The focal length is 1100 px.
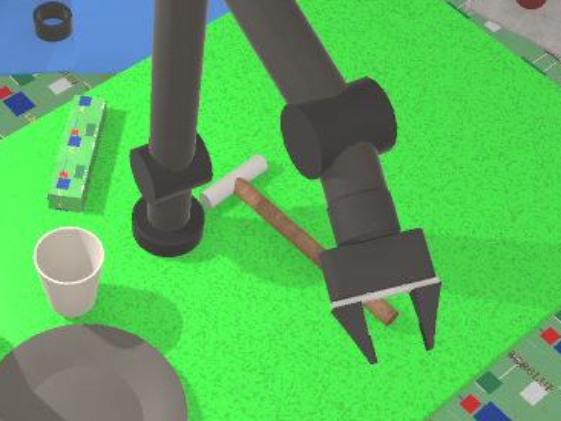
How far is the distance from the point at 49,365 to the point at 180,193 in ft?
0.90

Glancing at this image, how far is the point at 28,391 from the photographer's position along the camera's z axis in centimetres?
133.9

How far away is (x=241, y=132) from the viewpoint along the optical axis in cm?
164.2

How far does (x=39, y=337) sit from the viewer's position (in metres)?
1.37

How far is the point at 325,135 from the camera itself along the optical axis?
100.7 cm

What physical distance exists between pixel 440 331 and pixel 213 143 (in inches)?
17.02

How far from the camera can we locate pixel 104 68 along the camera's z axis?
2862mm

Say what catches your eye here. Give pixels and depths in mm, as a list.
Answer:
- cup (69,264): 1428 mm
- box (77,153): 1538 mm
- plate (82,418): 1327 mm
- hammer (278,219): 1521 mm

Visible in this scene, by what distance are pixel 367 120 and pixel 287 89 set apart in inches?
3.17

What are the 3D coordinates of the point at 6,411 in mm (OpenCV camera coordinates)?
(-333, 245, 1314)

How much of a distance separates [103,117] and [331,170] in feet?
2.16

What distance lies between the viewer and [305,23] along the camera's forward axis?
1043 millimetres

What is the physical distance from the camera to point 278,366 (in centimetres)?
140.8

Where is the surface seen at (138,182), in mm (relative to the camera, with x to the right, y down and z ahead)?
(-183, -36, 1417)

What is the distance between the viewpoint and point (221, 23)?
1777mm
